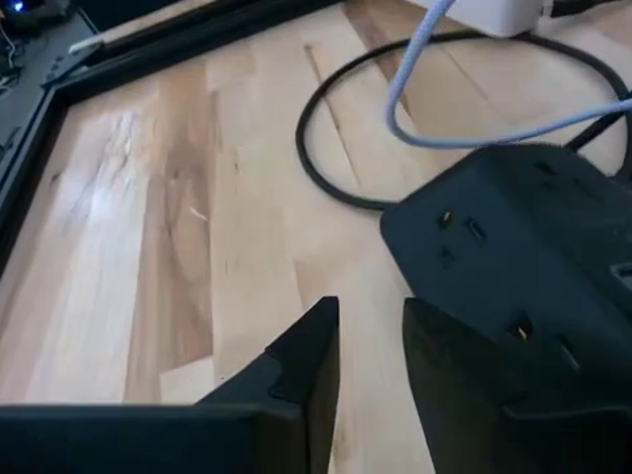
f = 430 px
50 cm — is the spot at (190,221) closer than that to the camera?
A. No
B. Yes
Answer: B
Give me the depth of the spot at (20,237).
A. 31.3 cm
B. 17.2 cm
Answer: A
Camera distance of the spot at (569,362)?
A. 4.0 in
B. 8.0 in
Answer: A
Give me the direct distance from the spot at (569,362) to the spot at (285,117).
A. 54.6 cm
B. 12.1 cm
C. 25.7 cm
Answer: C
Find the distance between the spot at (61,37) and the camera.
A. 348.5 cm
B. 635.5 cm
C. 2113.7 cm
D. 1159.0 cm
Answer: A
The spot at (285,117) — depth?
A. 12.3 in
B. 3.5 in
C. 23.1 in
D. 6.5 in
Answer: A
